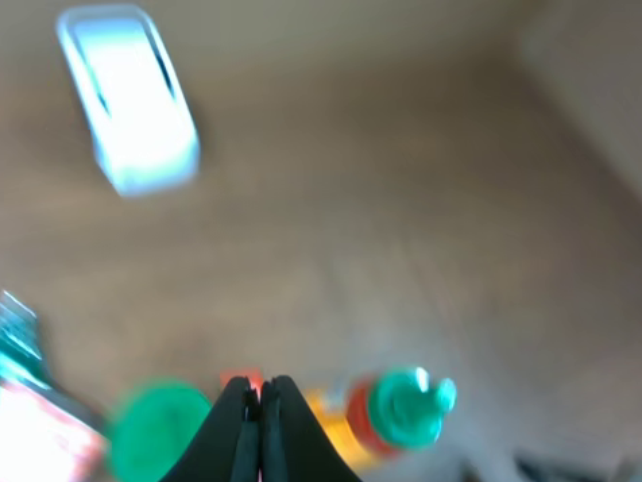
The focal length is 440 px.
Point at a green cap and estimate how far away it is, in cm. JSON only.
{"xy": [412, 403], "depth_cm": 22.6}
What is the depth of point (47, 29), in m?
0.426
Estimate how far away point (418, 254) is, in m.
0.462
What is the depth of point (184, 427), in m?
0.247
